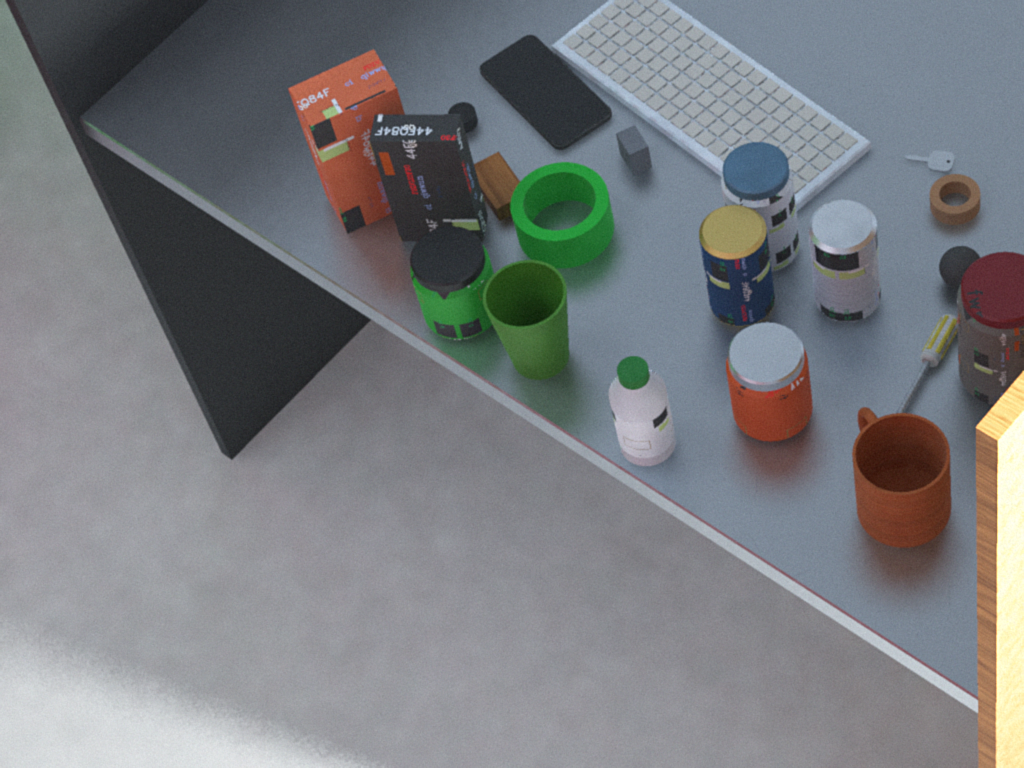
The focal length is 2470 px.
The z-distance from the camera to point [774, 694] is 305 cm.
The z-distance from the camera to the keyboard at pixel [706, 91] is 264 cm.
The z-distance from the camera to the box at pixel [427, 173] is 251 cm.
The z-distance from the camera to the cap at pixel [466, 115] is 268 cm.
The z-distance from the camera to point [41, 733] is 318 cm.
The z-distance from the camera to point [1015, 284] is 229 cm.
